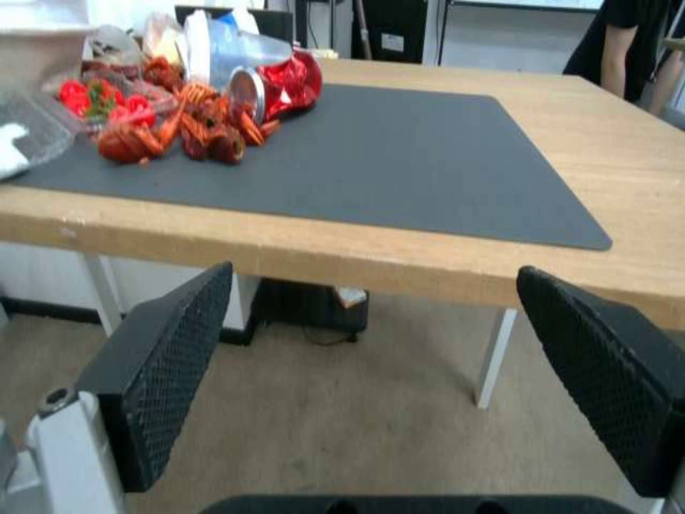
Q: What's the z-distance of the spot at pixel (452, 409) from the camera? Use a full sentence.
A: The distance between the camera and the spot at pixel (452, 409) comes out to 1.082 metres.
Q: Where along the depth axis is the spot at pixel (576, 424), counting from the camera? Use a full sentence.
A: Relative to the camera, the spot at pixel (576, 424) sits at a depth of 1.057 metres.
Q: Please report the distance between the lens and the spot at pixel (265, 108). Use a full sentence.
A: In this image, the depth of the spot at pixel (265, 108) is roughly 0.412 metres.
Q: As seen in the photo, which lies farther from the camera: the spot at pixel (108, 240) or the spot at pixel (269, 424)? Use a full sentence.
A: Depth comparison of the spot at pixel (108, 240) and the spot at pixel (269, 424): the farther is the spot at pixel (269, 424).
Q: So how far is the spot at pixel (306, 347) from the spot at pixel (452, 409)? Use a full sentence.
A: The distance from the spot at pixel (306, 347) to the spot at pixel (452, 409) is 0.510 metres.
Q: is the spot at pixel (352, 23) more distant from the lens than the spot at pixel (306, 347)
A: Yes
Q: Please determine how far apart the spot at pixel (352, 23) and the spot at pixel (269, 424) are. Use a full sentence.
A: The spot at pixel (352, 23) and the spot at pixel (269, 424) sit about 2.333 metres from each other.
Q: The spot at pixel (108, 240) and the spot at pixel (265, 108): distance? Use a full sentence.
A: From the spot at pixel (108, 240) to the spot at pixel (265, 108) it is 0.210 metres.
